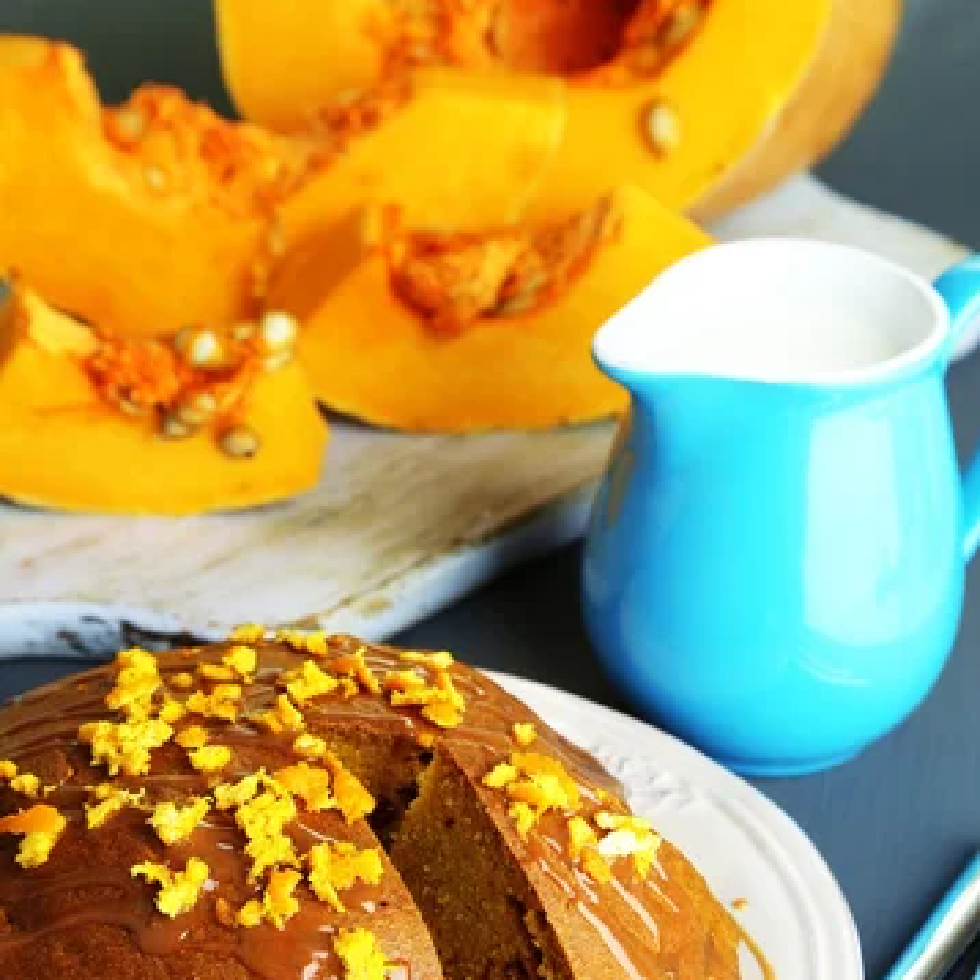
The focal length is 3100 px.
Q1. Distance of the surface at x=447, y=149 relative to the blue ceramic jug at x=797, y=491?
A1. 249 mm

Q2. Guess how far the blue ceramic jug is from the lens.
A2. 702 mm

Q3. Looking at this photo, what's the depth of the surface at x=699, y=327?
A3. 738 mm

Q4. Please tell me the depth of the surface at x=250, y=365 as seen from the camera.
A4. 823 mm

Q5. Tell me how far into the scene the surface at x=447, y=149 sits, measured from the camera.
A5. 905 mm

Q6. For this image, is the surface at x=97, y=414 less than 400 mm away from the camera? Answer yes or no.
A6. No

